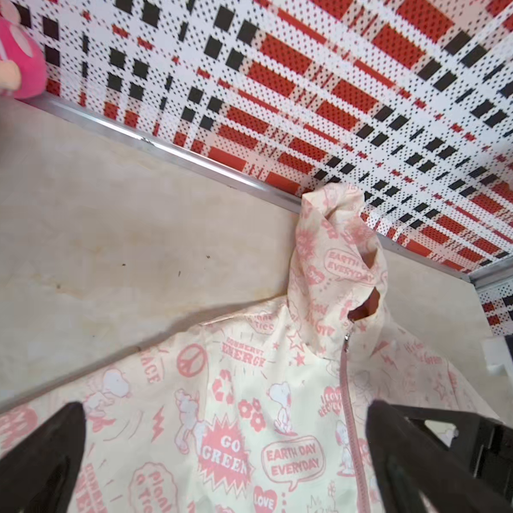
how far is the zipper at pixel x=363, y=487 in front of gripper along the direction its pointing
0.115 metres
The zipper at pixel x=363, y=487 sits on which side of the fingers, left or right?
Right
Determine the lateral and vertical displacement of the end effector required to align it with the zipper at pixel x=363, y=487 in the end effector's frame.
0.157 metres right, 0.277 metres down
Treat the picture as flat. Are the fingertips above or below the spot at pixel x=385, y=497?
Above
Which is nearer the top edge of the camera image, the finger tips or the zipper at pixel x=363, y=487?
The finger tips
